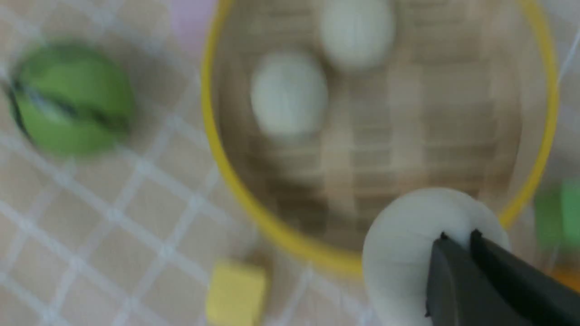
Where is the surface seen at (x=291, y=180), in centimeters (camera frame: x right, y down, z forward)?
(-0.5, 0.8, 29.5)

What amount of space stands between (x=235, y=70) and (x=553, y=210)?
245mm

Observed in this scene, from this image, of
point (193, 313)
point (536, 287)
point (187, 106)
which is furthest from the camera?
point (187, 106)

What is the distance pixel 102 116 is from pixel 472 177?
25.5 cm

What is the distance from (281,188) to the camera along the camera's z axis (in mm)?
294

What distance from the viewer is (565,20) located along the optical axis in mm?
357

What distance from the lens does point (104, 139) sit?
0.897 feet

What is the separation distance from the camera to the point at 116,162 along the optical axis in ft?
1.095

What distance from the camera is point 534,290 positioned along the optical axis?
81 millimetres

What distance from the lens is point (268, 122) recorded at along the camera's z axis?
0.925 ft

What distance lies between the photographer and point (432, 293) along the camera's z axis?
101 mm

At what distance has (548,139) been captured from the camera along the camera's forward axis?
0.256m

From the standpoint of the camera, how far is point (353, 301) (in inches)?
11.69

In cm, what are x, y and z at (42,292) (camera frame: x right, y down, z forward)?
(-19.2, 9.2, 30.9)

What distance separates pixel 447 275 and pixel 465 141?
224 mm

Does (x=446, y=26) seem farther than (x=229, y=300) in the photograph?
Yes

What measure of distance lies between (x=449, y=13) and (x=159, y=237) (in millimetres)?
283

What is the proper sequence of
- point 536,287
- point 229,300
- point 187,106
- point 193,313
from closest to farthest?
point 536,287 → point 229,300 → point 193,313 → point 187,106

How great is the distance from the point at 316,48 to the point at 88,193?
0.214 m

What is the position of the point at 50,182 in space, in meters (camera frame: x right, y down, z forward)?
(-0.200, 0.010, 0.333)

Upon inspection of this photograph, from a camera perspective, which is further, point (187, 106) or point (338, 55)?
point (187, 106)

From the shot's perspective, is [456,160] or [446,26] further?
[446,26]

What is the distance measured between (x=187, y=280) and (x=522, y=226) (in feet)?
0.835
